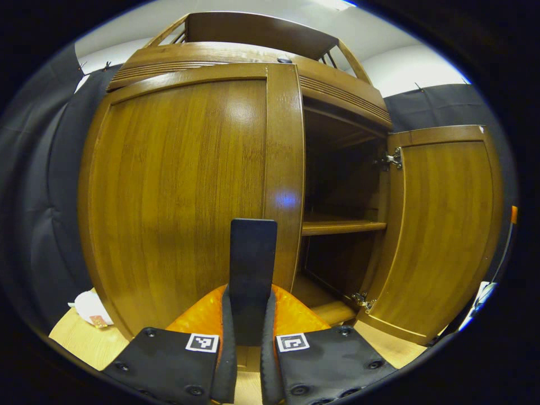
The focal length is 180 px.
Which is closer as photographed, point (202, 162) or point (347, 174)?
point (202, 162)

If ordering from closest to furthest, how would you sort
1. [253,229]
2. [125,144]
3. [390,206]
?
[253,229]
[125,144]
[390,206]

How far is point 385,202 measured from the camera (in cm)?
33.2

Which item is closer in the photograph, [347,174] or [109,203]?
[109,203]

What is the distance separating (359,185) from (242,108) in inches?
14.19

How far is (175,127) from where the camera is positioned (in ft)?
0.53

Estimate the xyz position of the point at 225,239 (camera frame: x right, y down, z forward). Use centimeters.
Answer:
(-4.5, 4.3, 17.4)

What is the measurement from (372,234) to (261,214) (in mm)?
318

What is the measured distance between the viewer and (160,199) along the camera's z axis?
0.545 feet

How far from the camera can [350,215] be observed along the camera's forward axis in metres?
0.44

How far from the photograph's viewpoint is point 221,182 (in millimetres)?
172

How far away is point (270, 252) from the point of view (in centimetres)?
12.2

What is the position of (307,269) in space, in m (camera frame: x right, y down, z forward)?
(0.155, 0.299, 0.660)

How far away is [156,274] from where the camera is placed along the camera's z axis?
0.17 m

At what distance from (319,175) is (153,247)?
553 millimetres

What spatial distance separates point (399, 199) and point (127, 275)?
481 mm

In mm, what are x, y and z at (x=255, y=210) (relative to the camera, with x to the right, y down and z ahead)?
(-15, 9, 178)

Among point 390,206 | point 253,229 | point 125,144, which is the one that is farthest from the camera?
point 390,206

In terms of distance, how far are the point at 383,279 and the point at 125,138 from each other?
53.6 centimetres

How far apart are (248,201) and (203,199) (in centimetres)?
4.5

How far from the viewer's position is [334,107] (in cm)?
25.9

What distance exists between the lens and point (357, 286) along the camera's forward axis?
38.5 centimetres
